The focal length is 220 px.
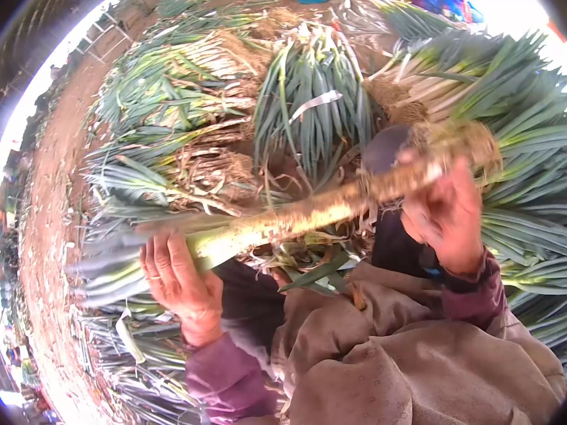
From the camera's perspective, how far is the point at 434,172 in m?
0.155

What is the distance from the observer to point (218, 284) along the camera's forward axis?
24.1 centimetres

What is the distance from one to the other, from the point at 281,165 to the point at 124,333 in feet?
3.126

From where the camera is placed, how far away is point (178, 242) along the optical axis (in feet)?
0.668

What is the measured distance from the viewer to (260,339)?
370mm

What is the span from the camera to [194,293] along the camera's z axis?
0.657 feet

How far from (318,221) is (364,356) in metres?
0.189

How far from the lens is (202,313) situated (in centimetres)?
21.5

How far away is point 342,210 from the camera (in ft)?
0.584

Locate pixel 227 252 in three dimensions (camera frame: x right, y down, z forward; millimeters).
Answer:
(-54, 38, 204)

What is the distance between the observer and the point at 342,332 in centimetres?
29.3

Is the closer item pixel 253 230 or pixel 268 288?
pixel 253 230

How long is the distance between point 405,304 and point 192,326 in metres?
0.313

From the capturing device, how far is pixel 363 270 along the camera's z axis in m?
0.420

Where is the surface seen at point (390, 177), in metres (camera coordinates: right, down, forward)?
(0.089, -0.030, 0.166)

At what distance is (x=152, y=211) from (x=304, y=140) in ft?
2.299

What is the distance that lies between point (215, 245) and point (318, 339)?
23.3cm

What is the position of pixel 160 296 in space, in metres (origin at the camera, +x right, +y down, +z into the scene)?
(-0.141, 0.095, 0.206)

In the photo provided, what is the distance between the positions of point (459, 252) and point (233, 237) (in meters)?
0.235
